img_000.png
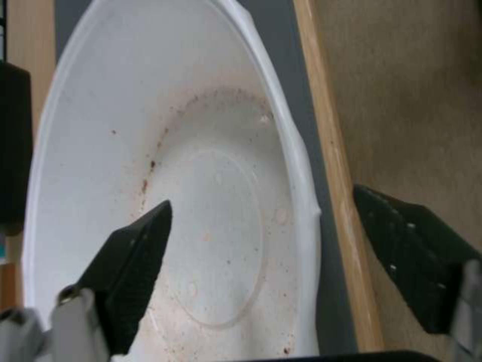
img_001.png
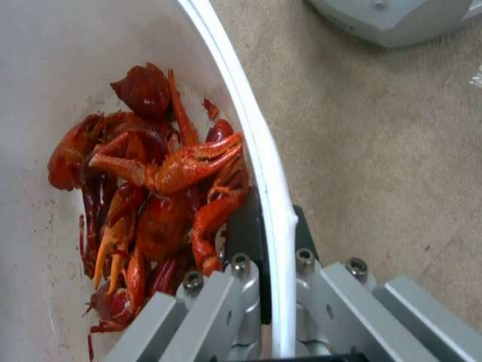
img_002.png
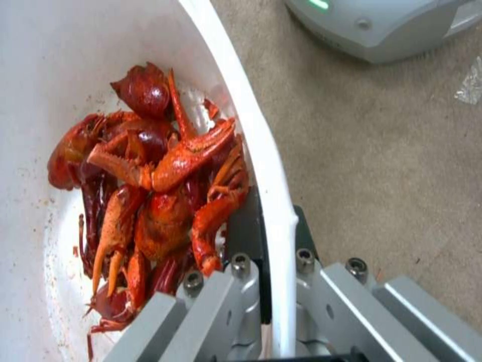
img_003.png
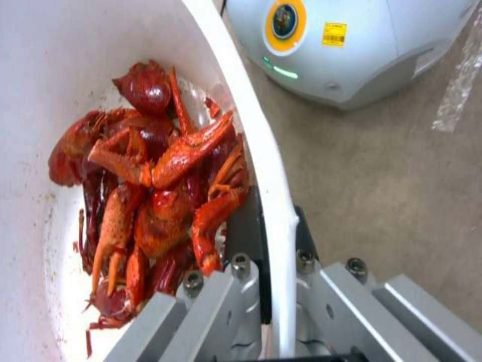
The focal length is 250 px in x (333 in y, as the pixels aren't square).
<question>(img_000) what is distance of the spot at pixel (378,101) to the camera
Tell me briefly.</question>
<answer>Estimated at 0.795 m.</answer>
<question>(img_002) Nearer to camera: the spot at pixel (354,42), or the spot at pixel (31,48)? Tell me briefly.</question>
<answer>Should be the spot at pixel (31,48).</answer>
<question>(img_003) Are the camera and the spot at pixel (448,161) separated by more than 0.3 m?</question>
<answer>Yep.</answer>
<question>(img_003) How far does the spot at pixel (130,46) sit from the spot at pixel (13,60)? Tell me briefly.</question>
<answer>Just about 0.084 m.</answer>
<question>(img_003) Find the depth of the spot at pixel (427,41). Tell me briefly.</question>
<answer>Estimated at 0.437 m.</answer>
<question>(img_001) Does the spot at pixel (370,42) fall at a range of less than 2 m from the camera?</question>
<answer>Yep.</answer>
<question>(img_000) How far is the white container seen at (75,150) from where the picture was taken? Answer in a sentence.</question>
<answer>It's about 0.239 m away.</answer>
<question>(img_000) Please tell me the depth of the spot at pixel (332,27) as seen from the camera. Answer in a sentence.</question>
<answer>I'd say 0.836 m.</answer>
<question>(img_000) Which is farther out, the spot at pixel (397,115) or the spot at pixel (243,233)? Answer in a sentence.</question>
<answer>It would be the spot at pixel (397,115).</answer>
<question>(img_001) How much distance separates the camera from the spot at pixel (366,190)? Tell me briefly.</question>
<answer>Somewhere near 0.643 m.</answer>
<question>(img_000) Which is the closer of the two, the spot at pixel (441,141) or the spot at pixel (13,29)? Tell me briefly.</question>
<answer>The spot at pixel (13,29), I think.</answer>
